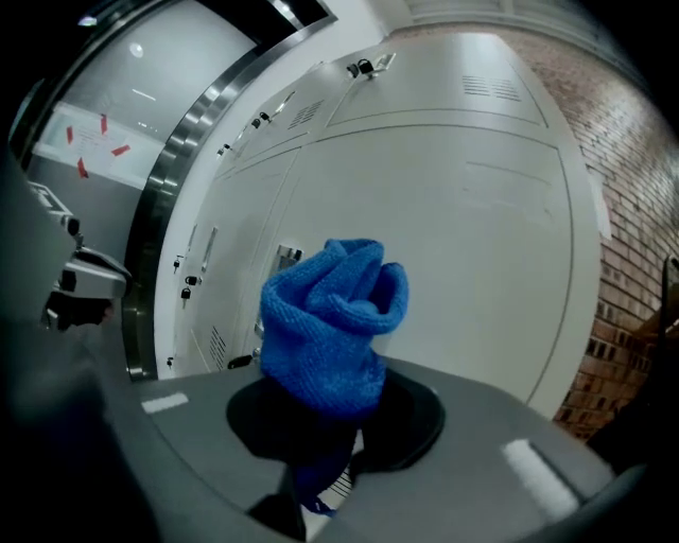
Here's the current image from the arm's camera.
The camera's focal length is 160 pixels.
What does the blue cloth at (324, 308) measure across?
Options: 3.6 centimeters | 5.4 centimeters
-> 5.4 centimeters
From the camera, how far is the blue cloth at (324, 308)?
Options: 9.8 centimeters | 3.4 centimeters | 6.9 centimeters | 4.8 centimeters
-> 6.9 centimeters
